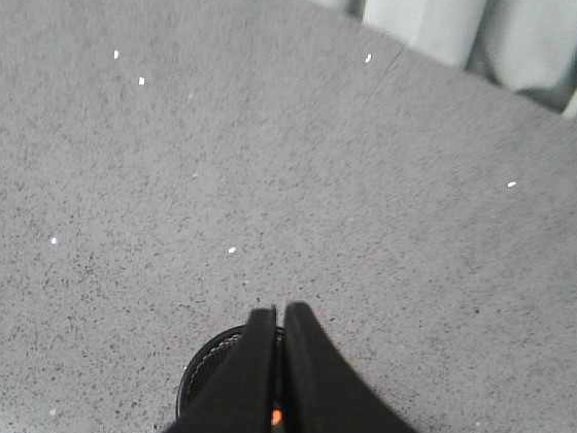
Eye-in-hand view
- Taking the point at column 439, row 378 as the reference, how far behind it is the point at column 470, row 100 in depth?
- 6.0 inches
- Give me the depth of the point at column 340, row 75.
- 21.6 inches
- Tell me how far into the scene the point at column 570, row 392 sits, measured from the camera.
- 15.6 inches
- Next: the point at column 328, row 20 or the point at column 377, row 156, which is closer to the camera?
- the point at column 377, row 156
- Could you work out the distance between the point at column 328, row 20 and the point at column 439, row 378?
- 16.2 inches
